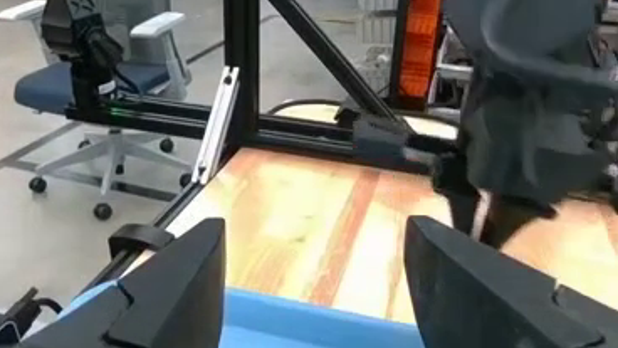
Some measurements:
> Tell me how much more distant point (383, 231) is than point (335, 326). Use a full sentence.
The distance from the camera to point (383, 231) exceeds that to point (335, 326) by 14.1 cm.
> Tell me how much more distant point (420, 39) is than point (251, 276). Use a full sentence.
The distance from the camera to point (420, 39) exceeds that to point (251, 276) by 206.3 cm.
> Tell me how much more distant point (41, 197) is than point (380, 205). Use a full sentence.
The distance from the camera to point (41, 197) exceeds that to point (380, 205) by 151.3 cm.
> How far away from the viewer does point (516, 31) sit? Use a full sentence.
From the lens, point (516, 31) is about 24.8 cm away.
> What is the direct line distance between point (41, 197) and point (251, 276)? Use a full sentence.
The real-world distance between point (41, 197) and point (251, 276) is approximately 192.7 cm.
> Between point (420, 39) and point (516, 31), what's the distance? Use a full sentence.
The straight-line distance between point (420, 39) and point (516, 31) is 240.3 cm.
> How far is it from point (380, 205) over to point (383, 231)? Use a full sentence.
The segment joining point (380, 205) and point (383, 231) has a length of 4.8 cm.
